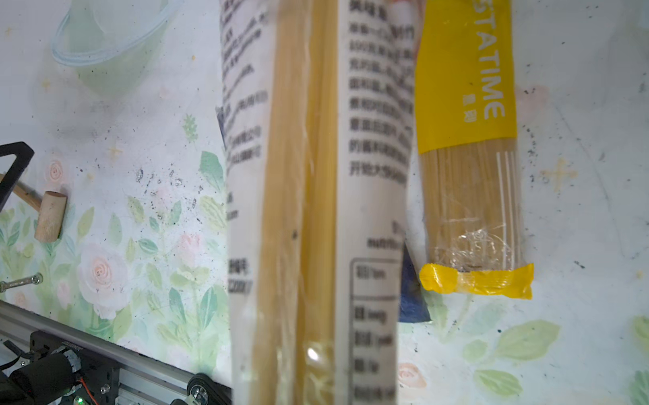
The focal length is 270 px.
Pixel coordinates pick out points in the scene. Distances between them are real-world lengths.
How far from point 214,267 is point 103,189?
22.0 centimetres

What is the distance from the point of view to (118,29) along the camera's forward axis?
1.261 ft

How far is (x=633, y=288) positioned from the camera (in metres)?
0.23

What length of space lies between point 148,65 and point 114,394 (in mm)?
453

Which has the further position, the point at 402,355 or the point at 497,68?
the point at 402,355

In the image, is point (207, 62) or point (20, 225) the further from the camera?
point (20, 225)

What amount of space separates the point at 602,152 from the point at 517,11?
13.4 cm

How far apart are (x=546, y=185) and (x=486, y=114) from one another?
3.32 inches

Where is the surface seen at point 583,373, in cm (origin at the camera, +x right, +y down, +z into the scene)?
(22.4, 13.8, 23.8)

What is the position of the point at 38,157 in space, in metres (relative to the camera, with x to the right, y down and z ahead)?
(-0.479, -0.072, 0.437)

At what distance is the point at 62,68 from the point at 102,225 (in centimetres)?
24.3

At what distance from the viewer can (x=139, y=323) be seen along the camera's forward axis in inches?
14.91

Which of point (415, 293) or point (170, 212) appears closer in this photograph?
point (415, 293)

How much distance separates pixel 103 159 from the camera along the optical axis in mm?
394

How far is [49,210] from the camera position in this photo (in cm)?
39.7

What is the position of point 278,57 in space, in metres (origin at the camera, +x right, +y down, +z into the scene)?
(-0.011, -0.030, 0.062)

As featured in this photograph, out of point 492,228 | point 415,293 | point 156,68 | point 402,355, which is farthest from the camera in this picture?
point 156,68

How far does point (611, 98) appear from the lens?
23.6 centimetres

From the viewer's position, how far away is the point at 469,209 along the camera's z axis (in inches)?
9.11

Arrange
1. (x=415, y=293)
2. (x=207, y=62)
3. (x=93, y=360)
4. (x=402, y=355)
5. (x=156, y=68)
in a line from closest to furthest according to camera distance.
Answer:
(x=415, y=293)
(x=402, y=355)
(x=207, y=62)
(x=156, y=68)
(x=93, y=360)

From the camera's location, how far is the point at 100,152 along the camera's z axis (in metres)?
0.40

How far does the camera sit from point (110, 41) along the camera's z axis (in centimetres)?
38.9

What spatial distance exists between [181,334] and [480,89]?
16.99 inches
